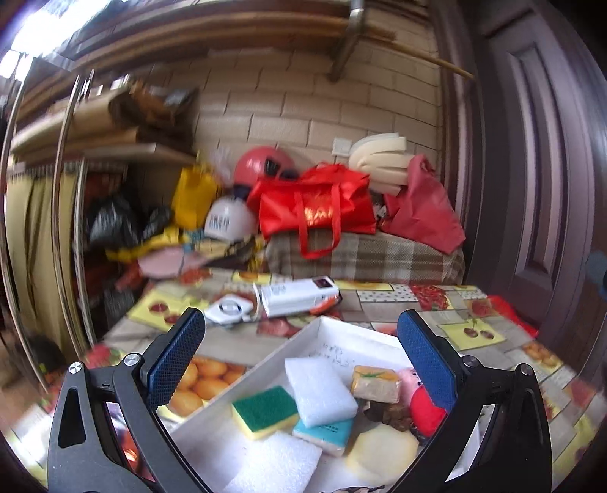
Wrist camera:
* **camera-to-point x=193, y=234 distance:** 79.9 cm
* **camera-to-point x=368, y=388 distance:** 19.9 cm
* **camera-to-point x=307, y=311 distance:** 43.9 cm
* **camera-to-point x=174, y=73 distance:** 85.3 cm
* **camera-to-point x=224, y=277 distance:** 55.6 cm
* **camera-to-point x=322, y=67 distance:** 89.5 cm
* **point x=269, y=122 z-depth:** 95.3 cm
